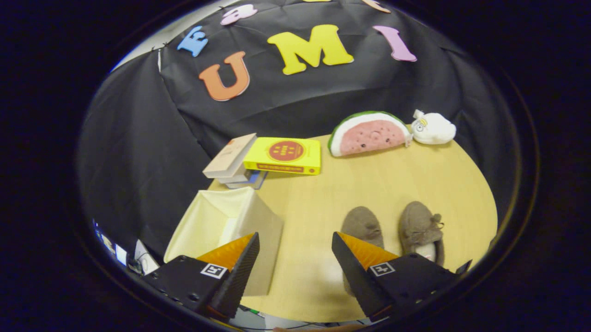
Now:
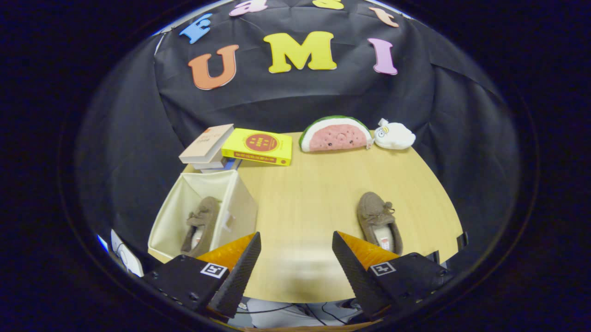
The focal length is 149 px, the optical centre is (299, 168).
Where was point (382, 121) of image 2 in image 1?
[417, 112]
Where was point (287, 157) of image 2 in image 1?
[316, 165]
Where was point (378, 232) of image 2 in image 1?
[419, 253]
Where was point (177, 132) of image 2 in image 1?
[204, 146]
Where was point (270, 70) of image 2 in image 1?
[285, 72]
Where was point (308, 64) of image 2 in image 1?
[323, 60]
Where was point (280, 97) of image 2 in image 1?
[303, 99]
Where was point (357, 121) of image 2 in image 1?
[390, 116]
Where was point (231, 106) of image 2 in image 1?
[253, 115]
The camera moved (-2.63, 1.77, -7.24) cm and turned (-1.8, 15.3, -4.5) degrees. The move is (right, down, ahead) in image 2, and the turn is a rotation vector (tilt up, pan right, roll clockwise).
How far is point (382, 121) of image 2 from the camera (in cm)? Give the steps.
In image 1: (417, 112)
Lens distortion: too large to triangulate
Depth by eye ≈ 62.1 cm
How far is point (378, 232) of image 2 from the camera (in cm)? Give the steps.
In image 1: (419, 253)
Lens distortion: too large to triangulate
Depth by eye ≈ 28.2 cm
